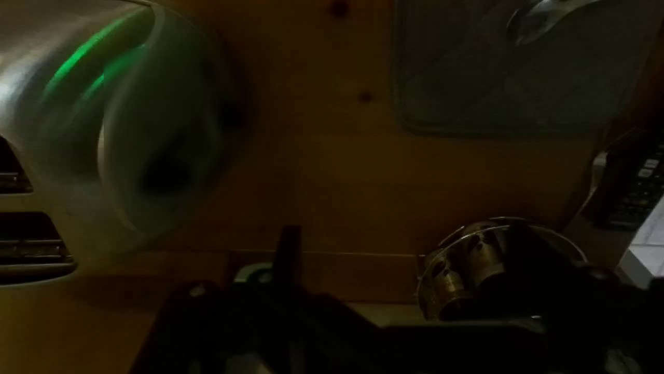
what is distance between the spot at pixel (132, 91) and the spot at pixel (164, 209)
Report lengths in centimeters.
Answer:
Around 7.0cm.
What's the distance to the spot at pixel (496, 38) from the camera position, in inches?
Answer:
Depth: 12.0in.
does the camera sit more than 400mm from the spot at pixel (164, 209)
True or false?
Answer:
false
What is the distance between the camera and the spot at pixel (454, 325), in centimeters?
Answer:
It's 9.6cm away.
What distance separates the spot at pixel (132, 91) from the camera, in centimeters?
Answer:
The depth is 20.7cm.
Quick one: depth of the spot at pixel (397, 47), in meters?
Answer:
Depth: 0.311m.
